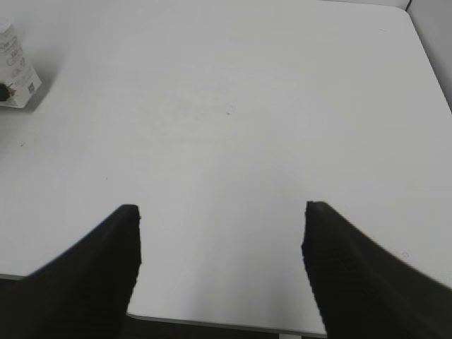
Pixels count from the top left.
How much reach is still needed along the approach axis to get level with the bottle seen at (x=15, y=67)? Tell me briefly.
The bottle seen at (x=15, y=67) is 30.7 cm ahead.
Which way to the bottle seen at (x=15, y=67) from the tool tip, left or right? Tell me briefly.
Looks like left.
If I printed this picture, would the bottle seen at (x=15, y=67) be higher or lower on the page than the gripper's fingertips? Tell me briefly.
The bottle seen at (x=15, y=67) is higher in the picture.
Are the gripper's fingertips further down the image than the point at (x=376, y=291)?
No.
